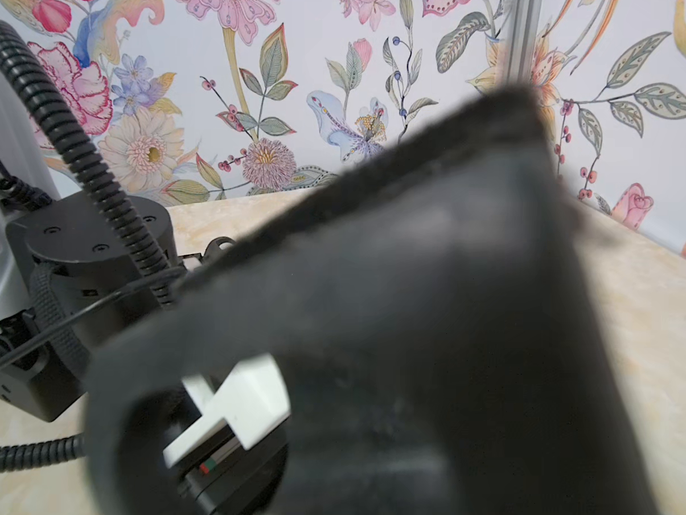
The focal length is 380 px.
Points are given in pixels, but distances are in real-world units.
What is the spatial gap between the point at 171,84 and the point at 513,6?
559 millimetres

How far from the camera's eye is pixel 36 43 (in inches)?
21.75

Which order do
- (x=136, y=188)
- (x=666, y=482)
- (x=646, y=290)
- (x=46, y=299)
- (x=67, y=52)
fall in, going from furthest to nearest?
(x=136, y=188), (x=67, y=52), (x=646, y=290), (x=666, y=482), (x=46, y=299)

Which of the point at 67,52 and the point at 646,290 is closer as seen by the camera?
the point at 646,290

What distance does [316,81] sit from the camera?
2.084ft

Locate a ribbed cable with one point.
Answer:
(78, 147)

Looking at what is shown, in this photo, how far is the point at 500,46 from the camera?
25.74 inches

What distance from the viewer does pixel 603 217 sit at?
49.7cm

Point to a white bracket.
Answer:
(239, 414)

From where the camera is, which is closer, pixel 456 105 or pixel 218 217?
pixel 218 217

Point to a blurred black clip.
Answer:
(422, 391)

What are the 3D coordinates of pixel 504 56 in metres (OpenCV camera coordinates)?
(0.281, -0.323, 0.661)

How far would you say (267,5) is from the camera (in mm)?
581

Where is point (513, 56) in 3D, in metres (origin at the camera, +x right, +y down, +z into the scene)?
(0.296, -0.322, 0.658)

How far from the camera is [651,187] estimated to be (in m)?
0.47

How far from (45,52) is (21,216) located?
514mm

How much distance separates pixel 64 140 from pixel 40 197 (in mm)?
81

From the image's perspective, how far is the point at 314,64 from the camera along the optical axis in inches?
24.57

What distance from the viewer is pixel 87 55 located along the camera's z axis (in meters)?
0.57

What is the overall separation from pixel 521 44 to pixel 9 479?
79.8 centimetres
